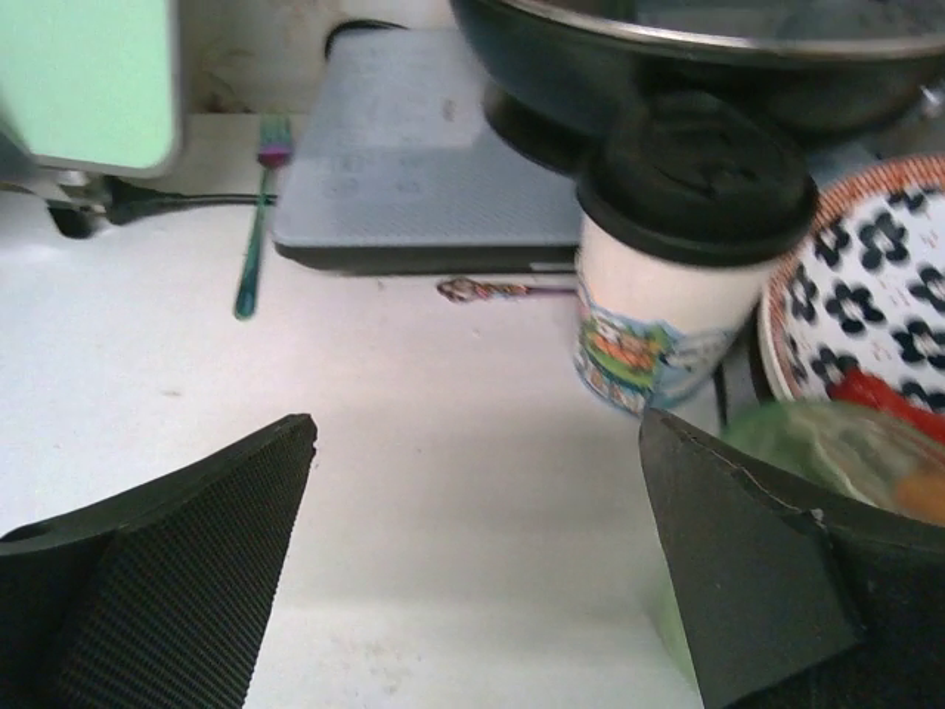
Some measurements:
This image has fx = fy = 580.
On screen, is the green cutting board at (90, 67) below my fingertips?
no
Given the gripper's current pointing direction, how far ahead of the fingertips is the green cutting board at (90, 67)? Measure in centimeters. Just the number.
24.2
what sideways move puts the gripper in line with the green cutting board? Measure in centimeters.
left by 20.6
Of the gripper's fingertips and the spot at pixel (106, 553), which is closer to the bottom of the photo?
the spot at pixel (106, 553)
